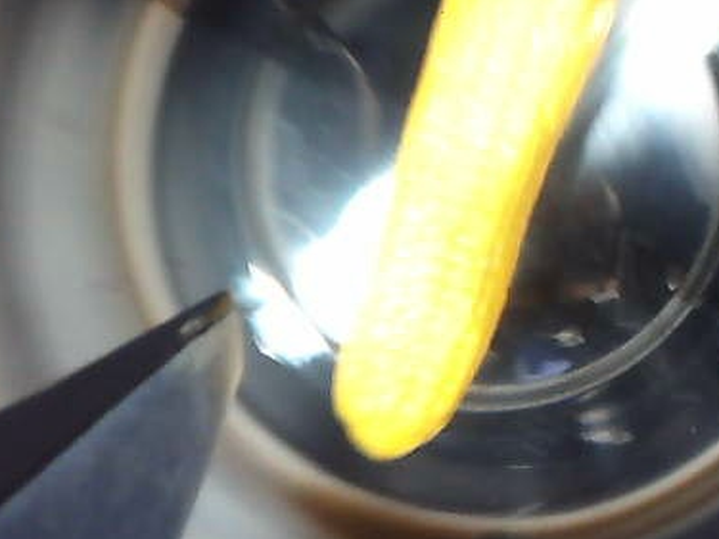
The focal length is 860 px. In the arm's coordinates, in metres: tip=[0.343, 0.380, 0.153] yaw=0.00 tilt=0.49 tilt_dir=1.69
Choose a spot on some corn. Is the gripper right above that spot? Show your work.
Corn: at (476, 171)
Where the gripper would land: (498, 296)
Gap right in the image ≈ -0.005 m
Gap up in the image ≈ 0.026 m
Image right, in the arm's axes = (cos(yaw), sin(yaw)) = (cos(0.00), sin(0.00)) = (1.000, 0.000)
Image up, in the arm's axes = (-sin(yaw), cos(yaw)) = (0.000, 1.000)
Move = gap right × image right + gap up × image up = -0.005 × (1.000, 0.000) + 0.026 × (0.000, 1.000) = (-0.005, 0.026) m
New position = tip + move = (0.343, 0.380) + (-0.005, 0.026) = (0.338, 0.406) m
Distance to move = √((-0.005)² + 0.026²) = 0.026 m
Lined up (within 0.02 m)? 0.026 ≥ 0.02, so no
